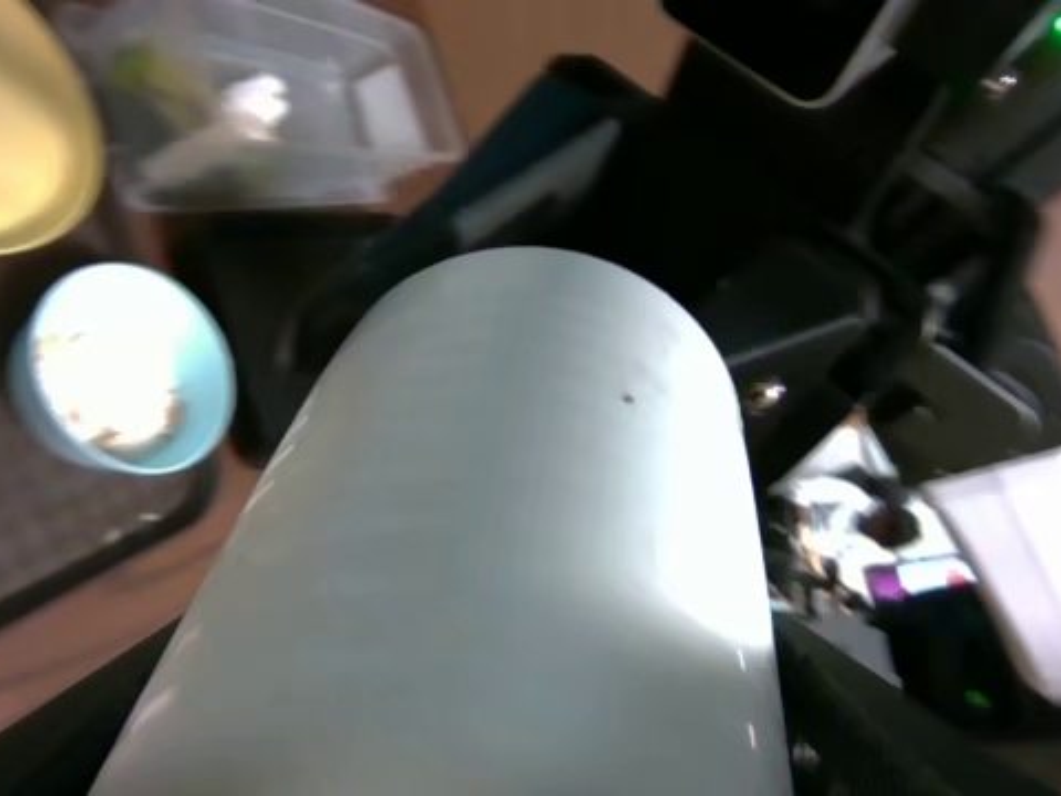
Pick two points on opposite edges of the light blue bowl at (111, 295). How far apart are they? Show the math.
True span ≈ 12.0 cm
Edge pixels: (14, 346), (233, 390)
Span in pixels = √((233 − 14)² + (390 − 346)²) = 223 px
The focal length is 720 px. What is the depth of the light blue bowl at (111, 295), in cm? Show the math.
Distance from the camera = focal length × true span ÷ span in pixels = 720 × 12.0 ÷ 223 = 38.7 cm
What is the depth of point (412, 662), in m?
0.065
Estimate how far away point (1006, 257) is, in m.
0.197
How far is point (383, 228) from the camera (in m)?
0.704
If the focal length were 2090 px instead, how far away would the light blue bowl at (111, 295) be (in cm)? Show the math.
Distance from the camera = focal length × true span ÷ span in pixels = 2090 × 12.0 ÷ 223 = 112.5 cm
